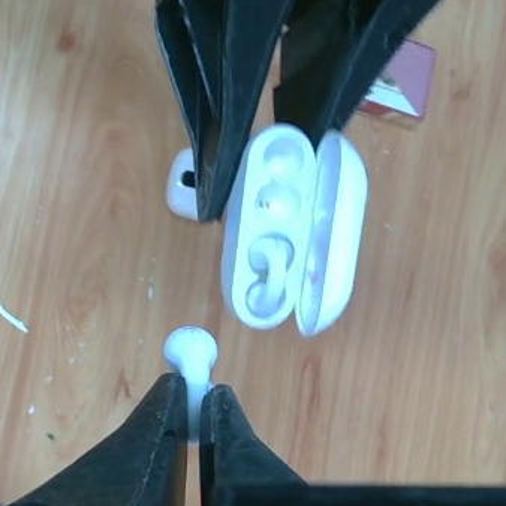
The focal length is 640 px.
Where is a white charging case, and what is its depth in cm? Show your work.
Position in the image: (300, 189)
Endpoints: (276, 325), (305, 137)
Apparent span = sqrt((305 - 276)^2 + (325 - 137)^2) = 190 px
True span ≈ 6.3 cm
Distance = focal length * true span / apparent span = 640 * 6.3 / 190 = 21.2 cm
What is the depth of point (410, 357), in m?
0.581
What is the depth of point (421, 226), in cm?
57.8
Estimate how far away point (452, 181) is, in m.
0.587
